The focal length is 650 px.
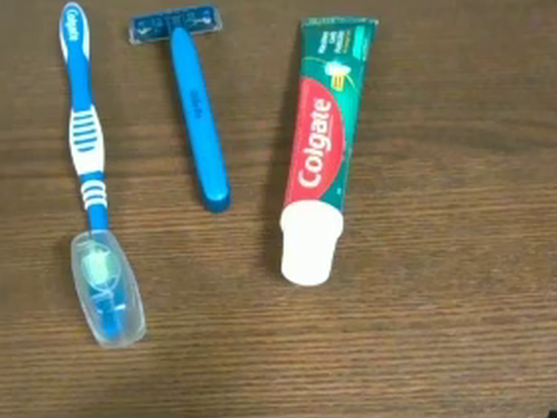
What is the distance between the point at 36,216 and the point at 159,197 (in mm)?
49

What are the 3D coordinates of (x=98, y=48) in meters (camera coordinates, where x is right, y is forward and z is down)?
(-0.087, 0.301, -0.077)

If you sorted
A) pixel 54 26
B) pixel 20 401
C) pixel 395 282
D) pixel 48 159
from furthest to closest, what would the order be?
pixel 54 26 > pixel 48 159 > pixel 395 282 > pixel 20 401

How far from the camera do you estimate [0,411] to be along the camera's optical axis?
0.646 ft

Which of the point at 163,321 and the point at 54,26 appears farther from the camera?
the point at 54,26

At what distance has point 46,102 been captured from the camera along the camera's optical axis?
0.918ft

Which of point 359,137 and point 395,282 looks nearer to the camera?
point 395,282

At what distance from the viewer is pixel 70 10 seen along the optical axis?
0.300 m

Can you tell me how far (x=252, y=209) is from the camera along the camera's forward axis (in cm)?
24.8

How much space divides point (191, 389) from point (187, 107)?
0.376 feet

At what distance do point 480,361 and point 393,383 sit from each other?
2.9cm

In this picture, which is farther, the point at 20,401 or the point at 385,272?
the point at 385,272

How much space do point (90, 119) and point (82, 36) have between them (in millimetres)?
57

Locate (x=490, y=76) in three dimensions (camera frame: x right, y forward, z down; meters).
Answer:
(0.091, 0.295, -0.058)

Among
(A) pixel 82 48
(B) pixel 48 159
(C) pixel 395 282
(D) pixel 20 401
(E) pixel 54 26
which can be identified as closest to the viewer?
(D) pixel 20 401

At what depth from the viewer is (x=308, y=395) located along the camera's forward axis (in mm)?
206

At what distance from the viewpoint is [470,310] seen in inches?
8.91

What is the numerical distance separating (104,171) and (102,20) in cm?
10.6

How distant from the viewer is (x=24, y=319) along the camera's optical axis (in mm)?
216

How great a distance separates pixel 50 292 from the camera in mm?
223

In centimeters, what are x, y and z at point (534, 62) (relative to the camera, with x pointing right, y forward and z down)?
(11.1, 30.1, -6.5)

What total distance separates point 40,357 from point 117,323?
0.032 metres

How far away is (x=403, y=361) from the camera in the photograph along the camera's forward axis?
21.4 centimetres
